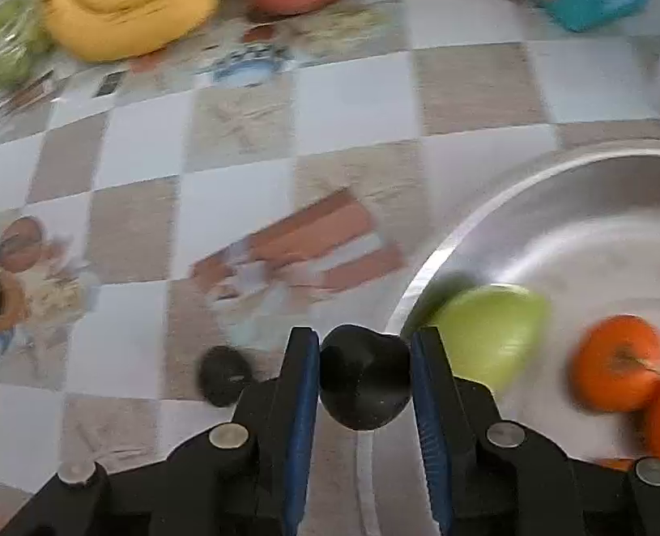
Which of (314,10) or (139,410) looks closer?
(139,410)

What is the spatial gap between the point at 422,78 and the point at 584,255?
5.07 inches

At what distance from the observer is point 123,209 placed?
27.3 cm

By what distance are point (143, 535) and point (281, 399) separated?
1.56 inches

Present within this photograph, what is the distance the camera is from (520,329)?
0.167 m

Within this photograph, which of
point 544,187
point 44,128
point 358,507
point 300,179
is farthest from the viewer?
point 44,128

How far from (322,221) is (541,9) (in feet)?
0.614

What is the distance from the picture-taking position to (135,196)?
0.274 metres

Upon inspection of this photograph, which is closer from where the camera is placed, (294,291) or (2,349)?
(294,291)

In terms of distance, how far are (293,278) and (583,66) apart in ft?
0.634

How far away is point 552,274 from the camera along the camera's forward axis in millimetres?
197

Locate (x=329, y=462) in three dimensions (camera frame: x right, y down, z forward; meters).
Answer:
(-0.001, 0.082, 0.198)

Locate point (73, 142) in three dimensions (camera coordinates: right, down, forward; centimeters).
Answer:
(-18.1, -8.3, 30.7)

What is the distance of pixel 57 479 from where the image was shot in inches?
2.84

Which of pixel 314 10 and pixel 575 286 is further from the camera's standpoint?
pixel 314 10

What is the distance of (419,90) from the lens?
0.250 meters

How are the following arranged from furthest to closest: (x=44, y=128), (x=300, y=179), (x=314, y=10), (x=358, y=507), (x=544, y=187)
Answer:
(x=44, y=128)
(x=314, y=10)
(x=300, y=179)
(x=544, y=187)
(x=358, y=507)

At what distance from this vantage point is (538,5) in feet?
0.831

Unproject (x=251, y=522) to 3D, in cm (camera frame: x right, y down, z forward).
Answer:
(-1.3, 4.2, 7.3)

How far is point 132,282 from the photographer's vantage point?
0.835 feet

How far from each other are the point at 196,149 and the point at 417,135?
0.126m

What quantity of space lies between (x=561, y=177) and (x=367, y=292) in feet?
0.318

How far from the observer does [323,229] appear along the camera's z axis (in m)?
0.236
